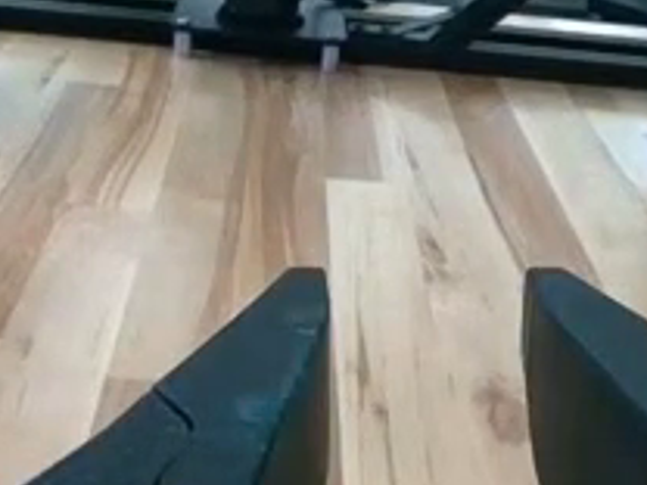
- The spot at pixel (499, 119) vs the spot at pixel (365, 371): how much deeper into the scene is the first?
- Approx. 26.8 cm
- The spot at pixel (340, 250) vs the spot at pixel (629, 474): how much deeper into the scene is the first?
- Approx. 41.9 cm
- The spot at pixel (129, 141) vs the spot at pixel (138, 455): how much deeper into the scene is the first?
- Approx. 51.8 cm
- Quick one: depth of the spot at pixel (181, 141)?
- Approx. 59.3 cm
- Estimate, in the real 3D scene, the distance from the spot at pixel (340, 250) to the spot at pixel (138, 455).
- Approx. 43.0 cm
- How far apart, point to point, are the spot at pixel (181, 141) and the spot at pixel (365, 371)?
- Approx. 23.6 cm
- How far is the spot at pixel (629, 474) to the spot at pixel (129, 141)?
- Approx. 53.1 cm
